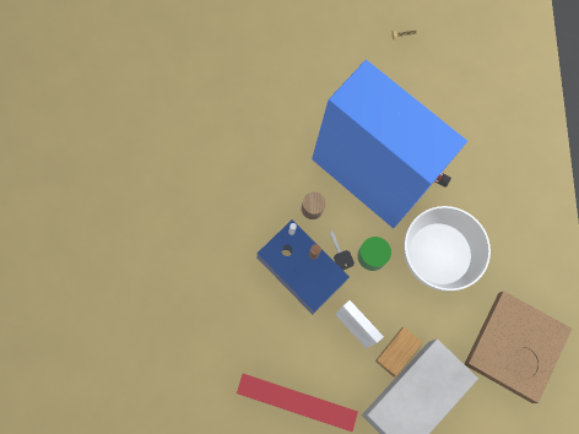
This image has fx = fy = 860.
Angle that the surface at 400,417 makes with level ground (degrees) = 0°
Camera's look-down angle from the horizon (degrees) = 77°
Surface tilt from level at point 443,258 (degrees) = 0°
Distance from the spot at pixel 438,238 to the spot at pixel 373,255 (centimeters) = 10.8 centimeters
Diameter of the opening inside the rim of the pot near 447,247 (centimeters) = 11.1 centimeters
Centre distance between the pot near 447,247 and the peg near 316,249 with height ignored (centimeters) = 18.3 centimeters
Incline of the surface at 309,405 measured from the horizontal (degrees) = 0°
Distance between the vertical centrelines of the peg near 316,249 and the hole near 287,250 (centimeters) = 3.7 centimeters
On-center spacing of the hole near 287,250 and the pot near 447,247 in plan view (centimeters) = 21.9 centimeters
